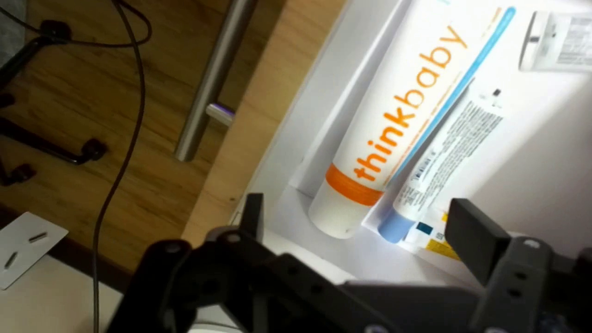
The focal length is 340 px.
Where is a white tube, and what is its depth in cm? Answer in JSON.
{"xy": [422, 77], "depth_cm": 17.3}
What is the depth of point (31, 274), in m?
1.25
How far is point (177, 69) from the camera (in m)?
0.99
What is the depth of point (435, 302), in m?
0.09
